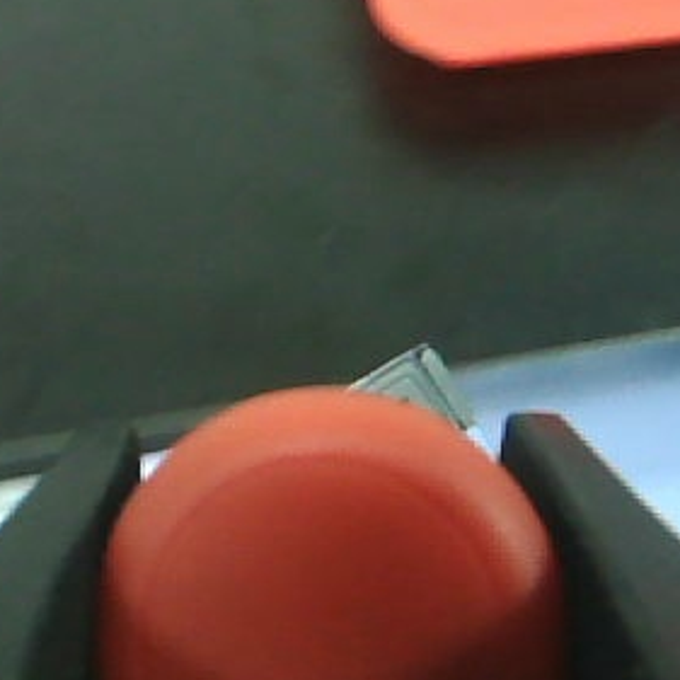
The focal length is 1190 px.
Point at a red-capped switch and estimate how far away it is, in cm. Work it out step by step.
Location: (330, 630)
Endpoints: (102, 591), (560, 591)
Apparent span = 560 - 102 = 458 px
Actual span ~ 3.7 cm
Depth = focal length * actual span / apparent span = 1190 * 3.7 / 458 = 9.6 cm
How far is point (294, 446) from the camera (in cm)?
10.0
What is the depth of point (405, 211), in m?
0.45
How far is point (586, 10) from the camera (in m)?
0.51
